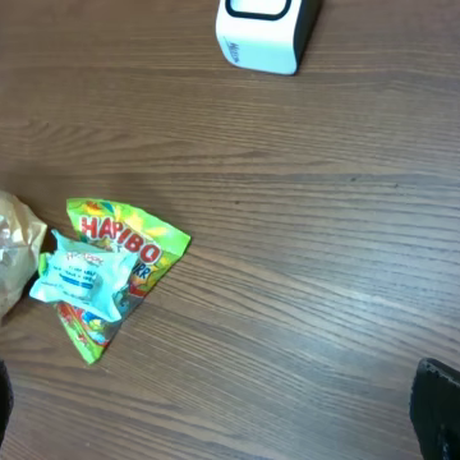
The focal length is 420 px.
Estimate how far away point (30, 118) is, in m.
0.619
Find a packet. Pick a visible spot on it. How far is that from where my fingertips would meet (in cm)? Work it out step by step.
Where the fingertips would meet: at (207, 379), depth ≈ 9.5 cm
Packet: at (82, 272), depth ≈ 41.5 cm
Ahead = object depth - fingertip depth = 41.5 - 9.5 = 32.0 cm
Right of the fingertips ≈ -12.6 cm
Down from the fingertips ≈ 1.0 cm
Distance = √(ahead² + right² + down²) = √(32.0² + (-12.6)² + 1.0²) = 34.4 cm
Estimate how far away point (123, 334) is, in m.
0.478
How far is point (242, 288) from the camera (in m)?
0.432
